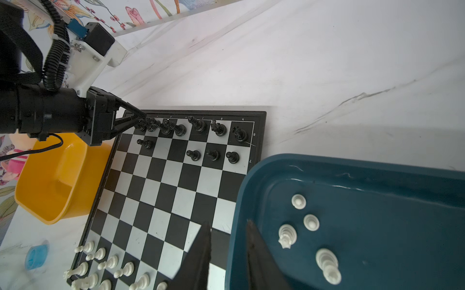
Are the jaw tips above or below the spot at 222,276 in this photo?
above
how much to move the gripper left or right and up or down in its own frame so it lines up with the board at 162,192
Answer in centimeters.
left: 10.1cm, down: 10.6cm
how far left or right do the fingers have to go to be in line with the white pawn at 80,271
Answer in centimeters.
left: 24.5cm
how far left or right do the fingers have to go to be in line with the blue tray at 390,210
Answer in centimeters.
right: 16.8cm
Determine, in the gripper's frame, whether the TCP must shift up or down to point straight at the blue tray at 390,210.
down
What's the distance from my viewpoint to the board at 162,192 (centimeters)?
26.4cm
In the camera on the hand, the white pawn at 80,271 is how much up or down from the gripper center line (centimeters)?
down: 22.6cm
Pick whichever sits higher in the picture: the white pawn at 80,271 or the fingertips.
the fingertips
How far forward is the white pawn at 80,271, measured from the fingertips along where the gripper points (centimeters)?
9.1cm
